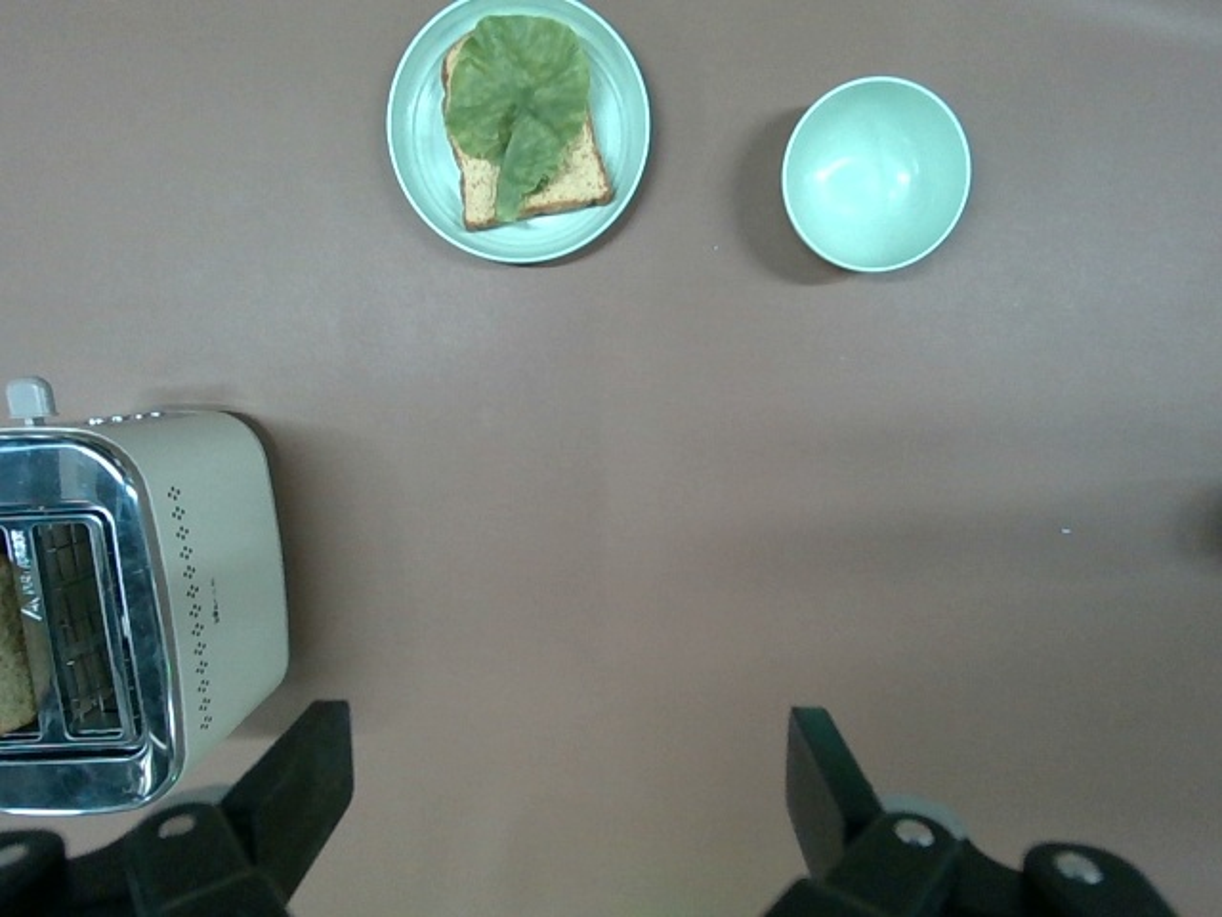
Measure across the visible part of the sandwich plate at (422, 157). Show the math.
Actual size ≈ 19.9 cm
Edges: (388, 131), (650, 131)
Size in the image = 650 − 388 = 262 px
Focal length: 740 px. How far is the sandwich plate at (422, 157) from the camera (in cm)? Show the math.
Depth = focal length × actual size / size in the image = 740 × 19.9 / 262 = 56.2 cm
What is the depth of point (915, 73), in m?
0.569
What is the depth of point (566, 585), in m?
0.632
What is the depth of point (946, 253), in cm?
58.9
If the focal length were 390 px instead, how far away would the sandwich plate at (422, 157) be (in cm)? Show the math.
Depth = focal length × actual size / size in the image = 390 × 19.9 / 262 = 29.6 cm
